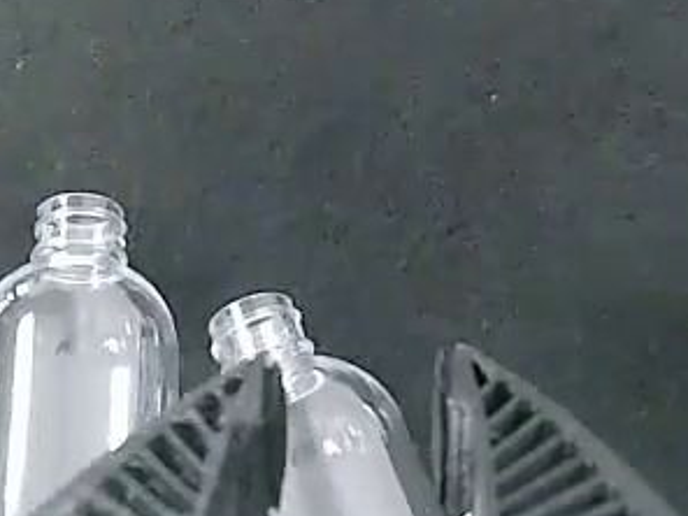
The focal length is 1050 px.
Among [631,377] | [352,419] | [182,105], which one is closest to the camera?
[352,419]

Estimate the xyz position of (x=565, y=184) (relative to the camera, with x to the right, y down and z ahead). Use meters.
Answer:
(0.050, -0.016, 0.234)

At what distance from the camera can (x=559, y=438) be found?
4.60 inches

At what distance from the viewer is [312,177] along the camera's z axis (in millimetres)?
241

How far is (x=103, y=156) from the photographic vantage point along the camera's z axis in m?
0.25

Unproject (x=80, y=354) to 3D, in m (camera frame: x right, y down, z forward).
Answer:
(-0.049, 0.018, 0.199)

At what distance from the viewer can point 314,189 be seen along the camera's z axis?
9.44 inches

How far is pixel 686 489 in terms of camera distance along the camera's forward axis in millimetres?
209

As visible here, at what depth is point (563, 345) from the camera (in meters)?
0.22

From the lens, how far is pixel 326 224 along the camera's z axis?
0.24m

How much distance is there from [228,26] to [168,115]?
27 millimetres

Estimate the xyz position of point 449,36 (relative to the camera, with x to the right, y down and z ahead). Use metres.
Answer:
(0.025, -0.053, 0.251)

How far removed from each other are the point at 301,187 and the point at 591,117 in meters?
0.07

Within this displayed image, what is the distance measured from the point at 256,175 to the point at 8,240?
2.32 inches

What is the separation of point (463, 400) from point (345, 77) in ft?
0.45

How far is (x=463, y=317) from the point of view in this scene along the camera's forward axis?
0.739ft

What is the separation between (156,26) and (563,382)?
0.429 feet

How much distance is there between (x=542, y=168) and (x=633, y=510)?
0.14 metres

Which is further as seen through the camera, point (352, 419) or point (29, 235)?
point (29, 235)

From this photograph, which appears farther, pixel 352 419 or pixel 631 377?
pixel 631 377

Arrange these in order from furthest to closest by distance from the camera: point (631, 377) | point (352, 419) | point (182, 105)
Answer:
point (182, 105), point (631, 377), point (352, 419)

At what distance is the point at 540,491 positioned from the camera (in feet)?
0.36

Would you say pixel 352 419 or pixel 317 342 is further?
pixel 317 342
